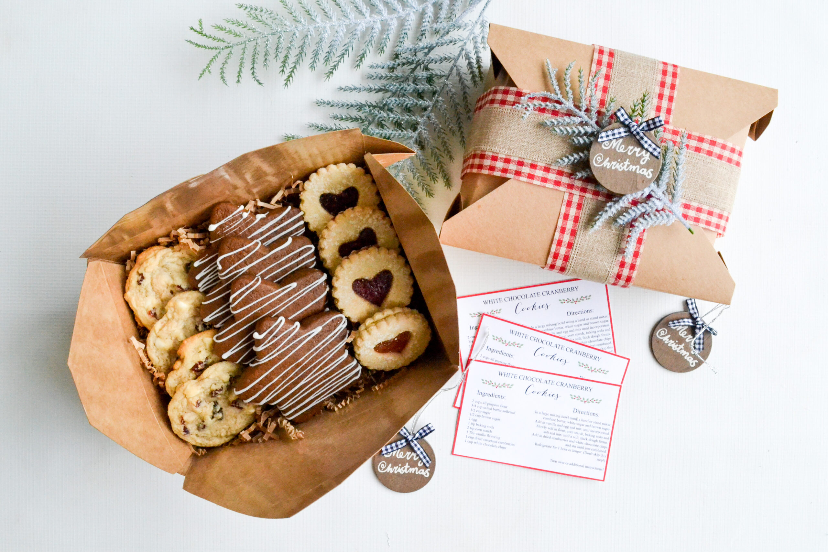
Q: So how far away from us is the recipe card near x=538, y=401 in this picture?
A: The recipe card near x=538, y=401 sits about 19.8 inches away.
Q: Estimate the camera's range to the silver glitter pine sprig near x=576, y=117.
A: Around 16.1 inches.
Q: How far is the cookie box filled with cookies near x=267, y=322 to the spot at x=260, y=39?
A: ~9.0 inches
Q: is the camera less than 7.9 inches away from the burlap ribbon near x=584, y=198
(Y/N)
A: N
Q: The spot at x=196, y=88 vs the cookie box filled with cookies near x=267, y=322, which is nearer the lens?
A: Should be the cookie box filled with cookies near x=267, y=322.
